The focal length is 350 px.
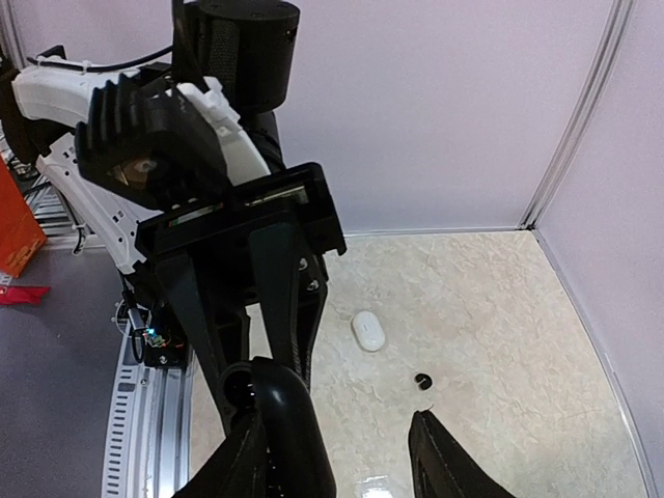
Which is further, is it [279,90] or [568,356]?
[568,356]

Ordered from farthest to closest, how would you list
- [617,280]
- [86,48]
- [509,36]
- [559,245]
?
1. [559,245]
2. [617,280]
3. [509,36]
4. [86,48]

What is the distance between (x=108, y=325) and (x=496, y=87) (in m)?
0.78

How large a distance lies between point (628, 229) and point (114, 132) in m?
0.71

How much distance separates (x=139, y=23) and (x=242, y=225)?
45.9 centimetres

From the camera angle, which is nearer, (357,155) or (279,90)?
(279,90)

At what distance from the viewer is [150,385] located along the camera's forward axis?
1.468ft

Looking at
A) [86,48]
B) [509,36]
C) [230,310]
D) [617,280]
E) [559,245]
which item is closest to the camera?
[230,310]

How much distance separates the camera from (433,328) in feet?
1.82

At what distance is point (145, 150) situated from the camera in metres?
0.09

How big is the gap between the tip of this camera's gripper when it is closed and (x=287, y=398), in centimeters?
1.7

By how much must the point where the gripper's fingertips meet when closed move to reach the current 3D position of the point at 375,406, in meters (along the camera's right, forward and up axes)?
(0.057, 0.367, -0.169)

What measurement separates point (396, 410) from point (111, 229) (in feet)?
1.47

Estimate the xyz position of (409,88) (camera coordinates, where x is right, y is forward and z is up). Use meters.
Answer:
(0.123, 0.527, 0.258)

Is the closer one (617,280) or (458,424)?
(458,424)

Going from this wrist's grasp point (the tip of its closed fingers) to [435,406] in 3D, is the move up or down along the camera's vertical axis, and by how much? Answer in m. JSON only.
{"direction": "down", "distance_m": 0.176}

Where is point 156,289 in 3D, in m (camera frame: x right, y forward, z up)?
(-0.230, 0.418, -0.055)

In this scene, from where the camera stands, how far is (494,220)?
0.78 m

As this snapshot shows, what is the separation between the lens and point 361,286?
602mm

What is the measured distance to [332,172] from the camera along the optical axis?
0.63 metres

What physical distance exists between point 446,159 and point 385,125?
0.492 feet

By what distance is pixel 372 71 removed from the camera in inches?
19.62

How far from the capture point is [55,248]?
0.60m

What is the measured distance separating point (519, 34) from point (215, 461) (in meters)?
0.65

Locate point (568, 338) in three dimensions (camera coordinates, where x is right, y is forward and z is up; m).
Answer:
(0.434, 0.541, -0.169)

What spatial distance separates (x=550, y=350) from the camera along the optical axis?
0.53m

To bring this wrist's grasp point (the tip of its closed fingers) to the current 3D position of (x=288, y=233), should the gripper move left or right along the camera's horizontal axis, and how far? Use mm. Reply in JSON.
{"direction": "left", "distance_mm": 19}
